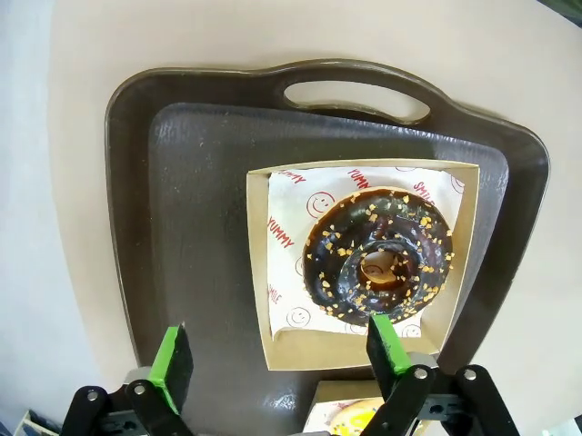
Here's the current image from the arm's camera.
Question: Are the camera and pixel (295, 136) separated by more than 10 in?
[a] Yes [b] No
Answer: [b] No

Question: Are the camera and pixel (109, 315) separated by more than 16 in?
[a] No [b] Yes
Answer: [a] No

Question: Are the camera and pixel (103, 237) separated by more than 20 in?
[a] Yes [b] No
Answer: [b] No

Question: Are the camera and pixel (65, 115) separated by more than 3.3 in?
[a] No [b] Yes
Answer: [b] Yes

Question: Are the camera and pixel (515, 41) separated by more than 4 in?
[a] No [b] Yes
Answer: [b] Yes

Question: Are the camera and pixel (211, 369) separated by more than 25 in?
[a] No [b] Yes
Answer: [a] No

